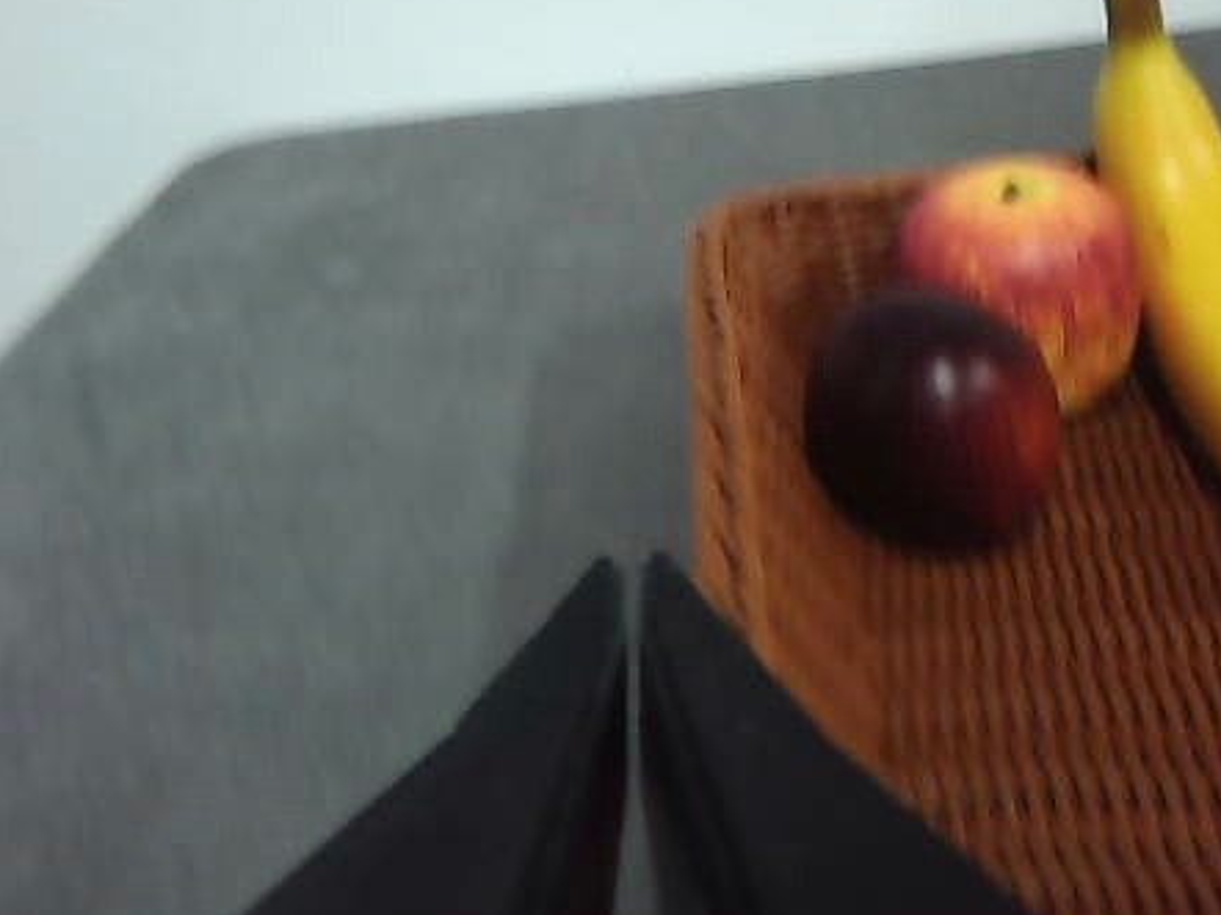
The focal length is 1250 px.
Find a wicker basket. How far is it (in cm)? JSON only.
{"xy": [1161, 739], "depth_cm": 26.5}
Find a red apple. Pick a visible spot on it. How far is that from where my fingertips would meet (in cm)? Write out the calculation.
Where the fingertips would meet: pixel (644, 593), depth ≈ 12.3 cm
Red apple: pixel (1029, 236), depth ≈ 34.2 cm
Ahead = object depth - fingertip depth = 34.2 - 12.3 = 21.9 cm
Right of the fingertips ≈ 10.7 cm
Down from the fingertips ≈ -4.5 cm
Straight-line distance = √(ahead² + right² + down²) = √(21.9² + 10.7² + (-4.5)²) = 24.8 cm
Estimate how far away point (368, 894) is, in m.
0.07
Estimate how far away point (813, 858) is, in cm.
7.3
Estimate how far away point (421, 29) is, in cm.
70.6
